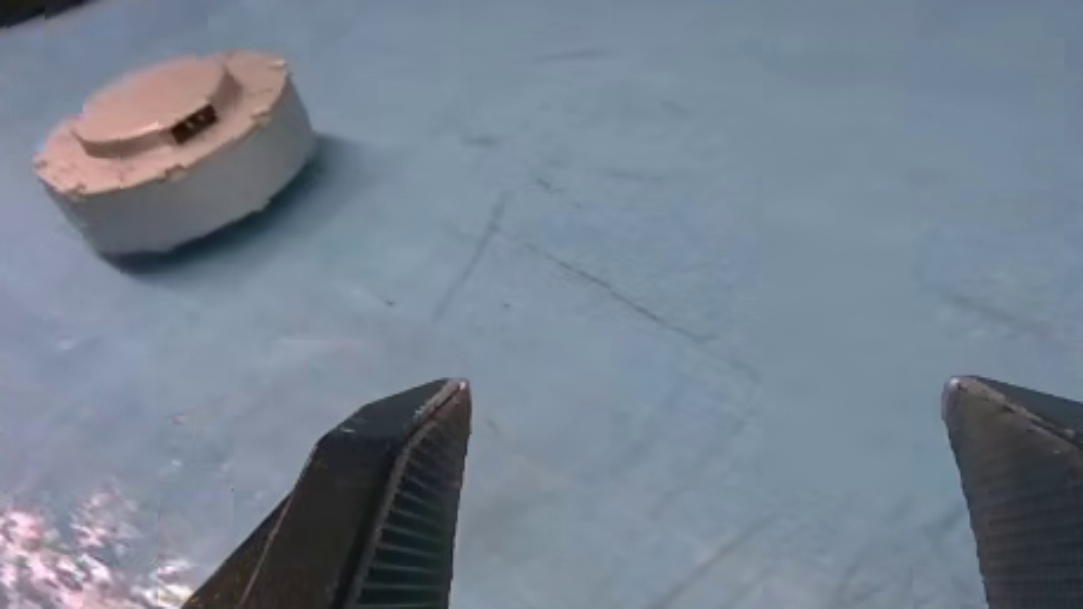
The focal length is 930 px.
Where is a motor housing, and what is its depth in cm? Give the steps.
Location: (175, 152)
Edge pixels: (56, 204), (298, 96)
Apparent size = √((298 - 56)² + (204 - 96)²) = 265 px
Real size ≈ 8.8 cm
Depth = focal length × real size / apparent size = 930 × 8.8 / 265 = 30.9 cm
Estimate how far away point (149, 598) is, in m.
0.23
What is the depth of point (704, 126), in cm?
32.6
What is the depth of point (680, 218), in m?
0.29
